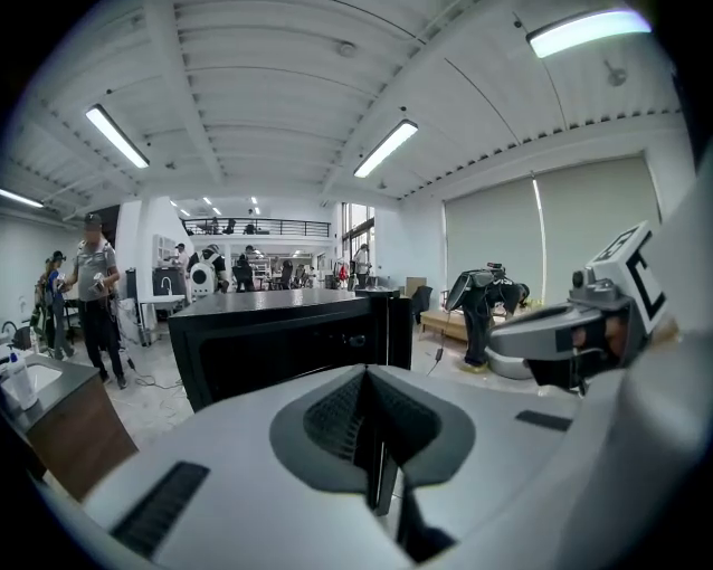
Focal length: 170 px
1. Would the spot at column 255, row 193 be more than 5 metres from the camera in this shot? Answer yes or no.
no
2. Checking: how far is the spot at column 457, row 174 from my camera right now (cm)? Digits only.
242.5
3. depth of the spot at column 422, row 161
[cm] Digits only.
229.7
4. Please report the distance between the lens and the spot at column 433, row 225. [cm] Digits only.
319.4
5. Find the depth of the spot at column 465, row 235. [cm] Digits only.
275.9
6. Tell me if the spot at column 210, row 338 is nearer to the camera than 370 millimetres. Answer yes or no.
yes
